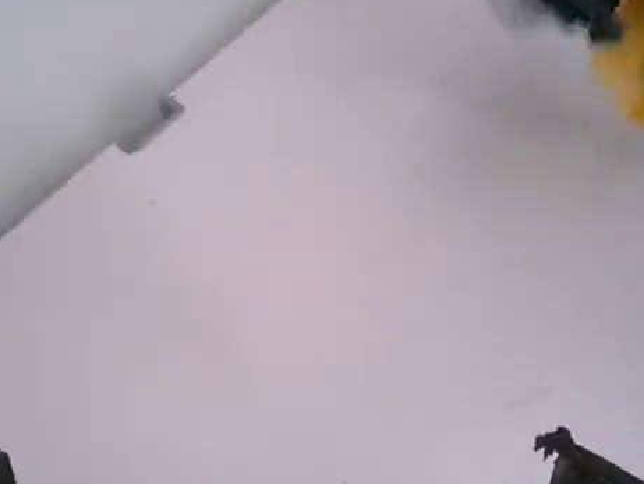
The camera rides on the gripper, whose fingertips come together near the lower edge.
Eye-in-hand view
The distance between the lens and the taxi at [639, 52] is 0.277 m.
As shown by the wrist cam, the gripper reaches the taxi at [639, 52] in aim by moving up.
